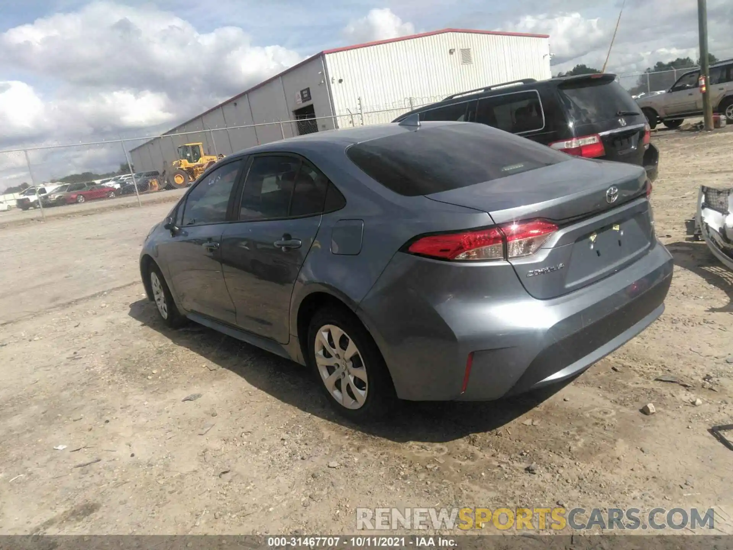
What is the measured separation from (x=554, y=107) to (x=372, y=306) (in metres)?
4.59

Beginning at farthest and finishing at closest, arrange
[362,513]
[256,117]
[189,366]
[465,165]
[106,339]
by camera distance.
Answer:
[256,117] → [106,339] → [189,366] → [465,165] → [362,513]

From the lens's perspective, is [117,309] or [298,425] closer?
[298,425]

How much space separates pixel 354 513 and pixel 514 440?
0.91m

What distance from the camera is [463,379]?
2613 mm

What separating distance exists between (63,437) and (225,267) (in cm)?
148

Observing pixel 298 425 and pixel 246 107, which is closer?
pixel 298 425

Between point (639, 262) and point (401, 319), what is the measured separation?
1.39m

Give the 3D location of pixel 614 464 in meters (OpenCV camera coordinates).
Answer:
(1.13, 0.86, 2.63)

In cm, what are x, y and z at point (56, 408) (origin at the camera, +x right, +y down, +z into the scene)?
(-219, 94, 407)

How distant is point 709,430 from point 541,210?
1.37m

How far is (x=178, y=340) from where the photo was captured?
5.20 meters

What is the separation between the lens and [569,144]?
6.20 m

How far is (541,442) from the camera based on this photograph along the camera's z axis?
2.88 meters

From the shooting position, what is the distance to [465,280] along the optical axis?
2.55m

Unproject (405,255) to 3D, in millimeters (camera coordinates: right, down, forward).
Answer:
(181, -92, 2693)

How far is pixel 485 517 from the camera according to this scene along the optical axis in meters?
2.42

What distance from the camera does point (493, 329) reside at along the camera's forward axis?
2.53 m

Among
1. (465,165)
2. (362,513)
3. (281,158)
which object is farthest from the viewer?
(281,158)

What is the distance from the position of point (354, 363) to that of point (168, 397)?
165cm

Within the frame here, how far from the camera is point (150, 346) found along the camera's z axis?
5.09m

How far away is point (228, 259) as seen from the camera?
4023 mm

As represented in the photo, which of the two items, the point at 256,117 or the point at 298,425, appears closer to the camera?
the point at 298,425
